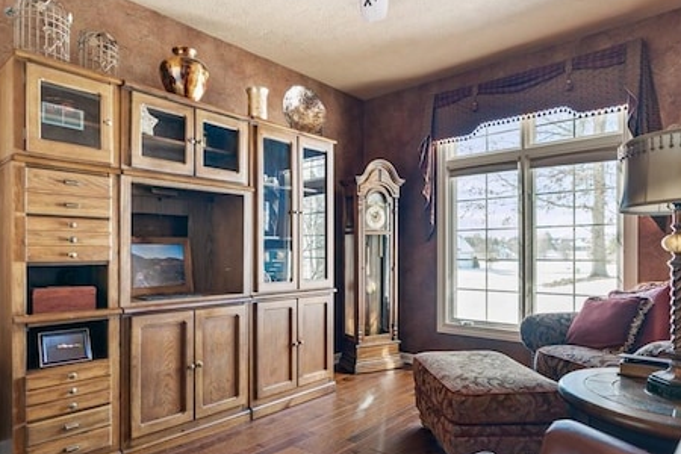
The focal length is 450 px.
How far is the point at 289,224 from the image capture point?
343 centimetres

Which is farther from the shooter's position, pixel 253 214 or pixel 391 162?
pixel 391 162

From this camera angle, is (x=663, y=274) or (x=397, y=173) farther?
(x=397, y=173)

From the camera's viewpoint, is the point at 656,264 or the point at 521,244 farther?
the point at 521,244

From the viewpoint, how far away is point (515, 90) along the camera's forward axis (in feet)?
12.6

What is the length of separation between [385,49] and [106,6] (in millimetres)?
2079

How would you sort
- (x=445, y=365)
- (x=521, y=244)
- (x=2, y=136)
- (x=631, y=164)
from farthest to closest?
(x=521, y=244), (x=445, y=365), (x=2, y=136), (x=631, y=164)

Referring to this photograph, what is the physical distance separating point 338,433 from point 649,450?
5.77ft

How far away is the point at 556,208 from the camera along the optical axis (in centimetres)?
380

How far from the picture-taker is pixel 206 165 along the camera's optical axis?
2880 millimetres

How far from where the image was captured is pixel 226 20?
3279mm

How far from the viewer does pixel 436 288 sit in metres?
4.39

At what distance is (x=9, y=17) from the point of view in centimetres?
240

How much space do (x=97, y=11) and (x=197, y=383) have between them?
2403 mm

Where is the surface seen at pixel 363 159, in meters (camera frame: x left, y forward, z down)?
(-0.26, 5.01, -0.74)

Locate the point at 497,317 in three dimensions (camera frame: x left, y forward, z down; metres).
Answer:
(-1.42, 4.08, 0.82)

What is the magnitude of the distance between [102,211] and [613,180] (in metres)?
3.59

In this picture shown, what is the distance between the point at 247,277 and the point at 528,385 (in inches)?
72.6

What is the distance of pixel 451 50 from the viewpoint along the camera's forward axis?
12.6ft

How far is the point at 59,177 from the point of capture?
2.18 meters

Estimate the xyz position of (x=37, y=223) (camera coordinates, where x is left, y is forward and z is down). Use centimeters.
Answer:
(144, 209, -2)

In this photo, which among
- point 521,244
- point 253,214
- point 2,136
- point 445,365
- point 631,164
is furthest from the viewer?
point 521,244

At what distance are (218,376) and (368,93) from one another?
3.30m
